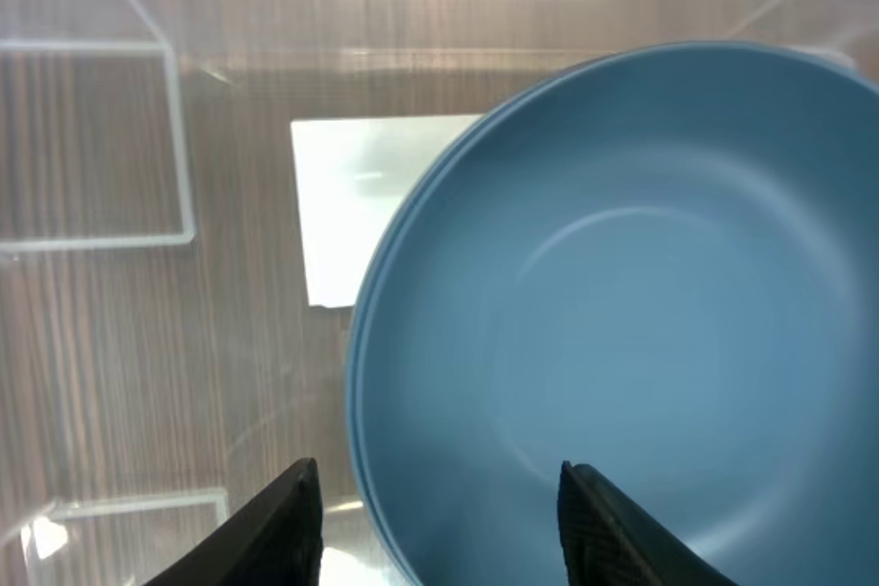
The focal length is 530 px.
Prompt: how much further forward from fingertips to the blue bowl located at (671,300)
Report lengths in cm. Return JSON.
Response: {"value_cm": 12}

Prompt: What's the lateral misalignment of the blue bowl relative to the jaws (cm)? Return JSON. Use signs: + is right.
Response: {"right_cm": 8}

